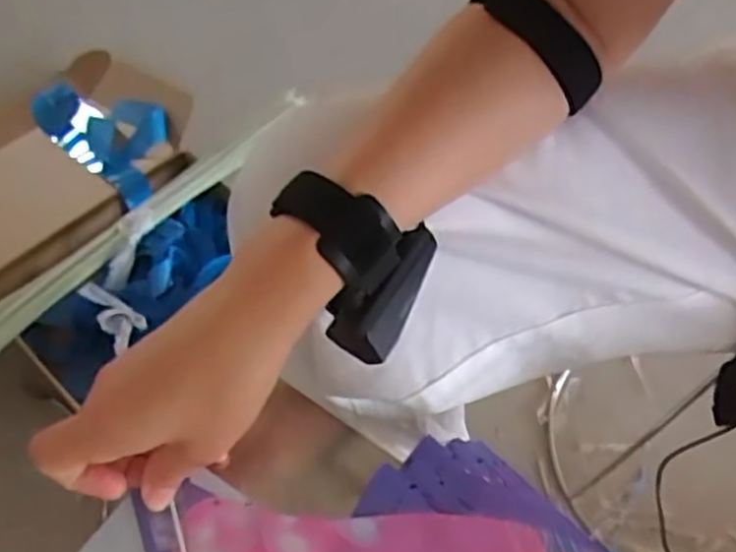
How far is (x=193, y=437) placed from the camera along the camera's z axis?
0.304 meters

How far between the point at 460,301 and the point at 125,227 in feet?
2.063

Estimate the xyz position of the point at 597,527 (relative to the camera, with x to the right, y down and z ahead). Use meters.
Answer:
(0.266, 0.292, 0.819)

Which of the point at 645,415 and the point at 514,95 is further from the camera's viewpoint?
the point at 645,415

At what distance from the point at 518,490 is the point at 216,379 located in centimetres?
17.5

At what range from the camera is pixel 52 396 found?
89.3cm

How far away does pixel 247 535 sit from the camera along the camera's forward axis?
348 mm

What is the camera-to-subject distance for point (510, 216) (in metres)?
0.391

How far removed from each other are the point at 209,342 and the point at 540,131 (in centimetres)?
19.4

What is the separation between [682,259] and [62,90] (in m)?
1.076

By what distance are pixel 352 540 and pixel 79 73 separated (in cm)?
111.3

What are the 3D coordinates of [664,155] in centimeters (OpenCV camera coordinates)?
(16.4, -6.6, 39.9)

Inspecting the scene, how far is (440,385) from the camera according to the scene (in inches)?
16.52

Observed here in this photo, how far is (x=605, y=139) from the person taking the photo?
38.7 centimetres

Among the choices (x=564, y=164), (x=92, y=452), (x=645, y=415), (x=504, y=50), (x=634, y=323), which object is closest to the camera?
(x=92, y=452)

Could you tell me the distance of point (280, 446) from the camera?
0.430 metres

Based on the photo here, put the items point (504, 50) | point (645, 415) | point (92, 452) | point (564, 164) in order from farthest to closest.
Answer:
point (645, 415), point (564, 164), point (504, 50), point (92, 452)

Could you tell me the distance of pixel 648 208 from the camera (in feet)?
1.314

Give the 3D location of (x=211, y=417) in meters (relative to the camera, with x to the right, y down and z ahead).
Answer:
(-0.067, 0.061, 0.303)

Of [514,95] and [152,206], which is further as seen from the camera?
[152,206]

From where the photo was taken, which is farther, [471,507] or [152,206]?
[152,206]

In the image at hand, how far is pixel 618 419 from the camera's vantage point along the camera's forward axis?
872 millimetres

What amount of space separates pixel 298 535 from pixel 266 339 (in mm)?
111
